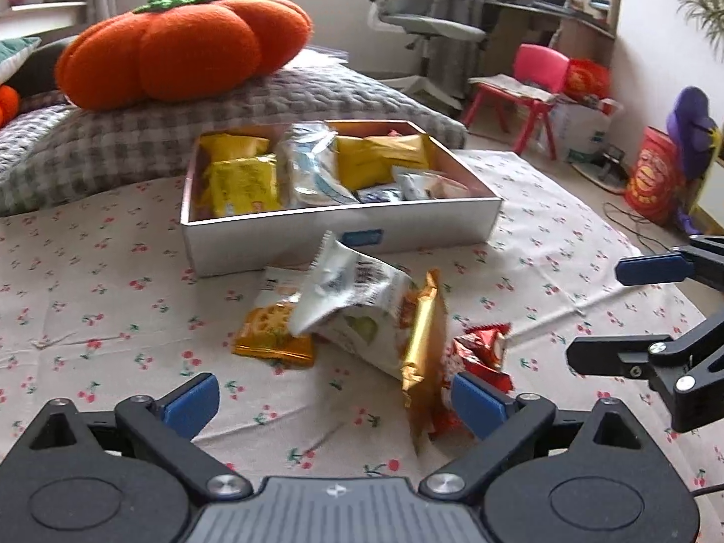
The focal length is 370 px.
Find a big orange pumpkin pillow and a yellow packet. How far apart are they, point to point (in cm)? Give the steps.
Big orange pumpkin pillow: at (172, 49), depth: about 31.0 cm
Yellow packet: at (242, 185), depth: about 28.1 cm
Gap across the image: about 20.1 cm
Depth gap = 31.0 - 28.1 = 2.9 cm
Total distance = sqrt(gap across the image^2 + depth gap^2) = sqrt(20.1^2 + 2.9^2) = 20.3 cm
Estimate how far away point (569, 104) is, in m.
1.233
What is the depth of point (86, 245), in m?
0.294
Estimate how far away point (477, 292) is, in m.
0.266
